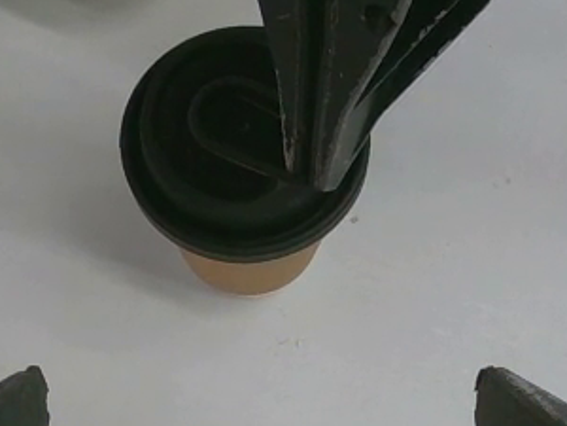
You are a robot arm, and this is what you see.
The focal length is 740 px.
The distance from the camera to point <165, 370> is 327 mm.
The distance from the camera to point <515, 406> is 126 mm.
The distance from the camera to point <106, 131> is 378 mm.
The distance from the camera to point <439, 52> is 235 mm.
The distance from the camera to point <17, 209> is 358 mm.
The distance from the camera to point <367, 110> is 235 mm.
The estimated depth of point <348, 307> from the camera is 342 mm.
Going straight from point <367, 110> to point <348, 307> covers 131 mm.
